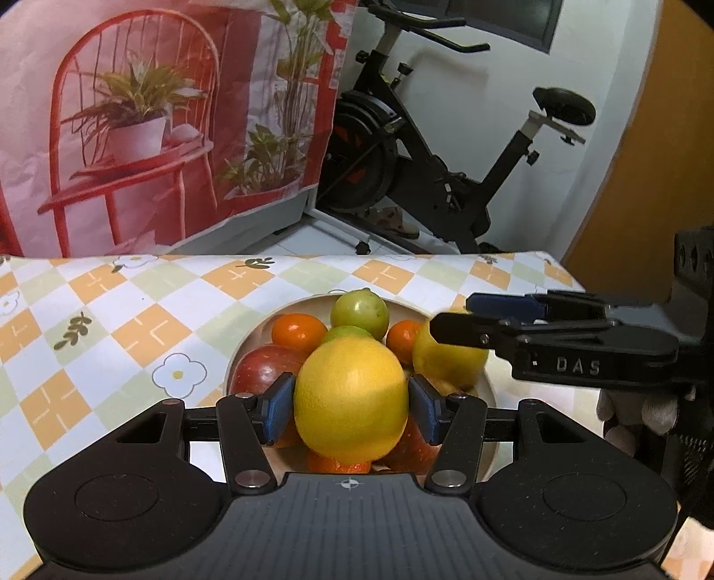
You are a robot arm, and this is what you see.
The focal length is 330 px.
Which one is more in the foreground, the worktop @ (111,321) or the surface at (356,20)? Answer in JSON.

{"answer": "worktop @ (111,321)"}

closer one? the exercise bike @ (423,156) / the printed backdrop @ (155,111)
Answer in JSON.

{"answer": "printed backdrop"}

How far away does the surface at (139,332) sit from the point where this was shot? Use cm. Roughly is fine. Answer in JSON.

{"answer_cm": 24}

checking depth order, the surface at (169,59) or the large yellow citrus @ (351,396) nearer the camera? Answer in JSON.

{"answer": "large yellow citrus @ (351,396)"}

The red apple @ (263,367) is how far from the camera? Use cm. Roughly is fine. Answer in JSON.

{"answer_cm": 17}

Where along the depth axis is the green fruit @ (361,312), counting from the camera? Use cm. Roughly is fine. Answer in JSON.

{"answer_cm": 25}

